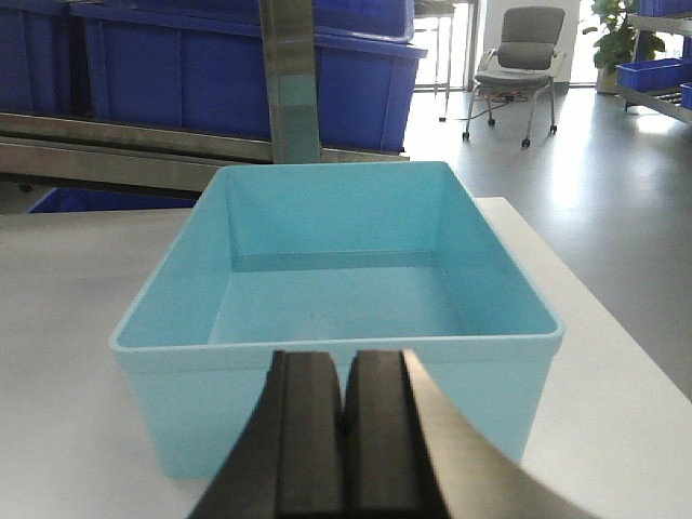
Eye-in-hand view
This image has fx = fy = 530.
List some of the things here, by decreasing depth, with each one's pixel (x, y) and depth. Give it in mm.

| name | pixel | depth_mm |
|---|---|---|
| dark blue storage bin | [189, 72] | 747 |
| dark blue storage bin | [35, 35] | 714 |
| metal shelving rack | [32, 148] | 713 |
| light blue plastic bin | [342, 261] | 579 |

